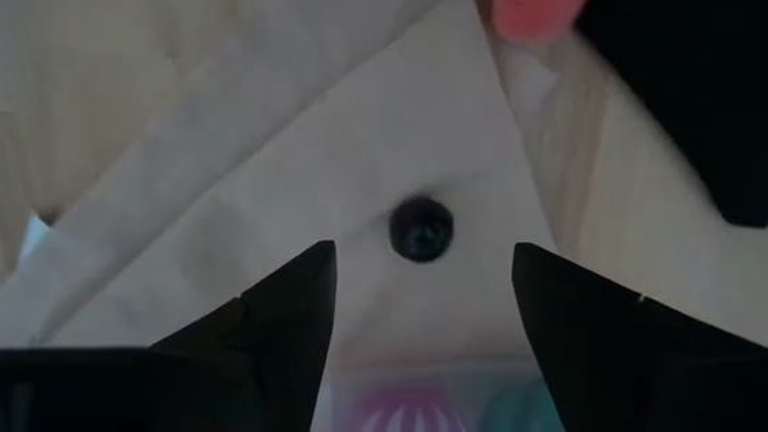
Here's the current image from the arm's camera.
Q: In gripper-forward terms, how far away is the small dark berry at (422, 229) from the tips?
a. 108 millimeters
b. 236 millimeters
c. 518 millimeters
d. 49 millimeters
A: d
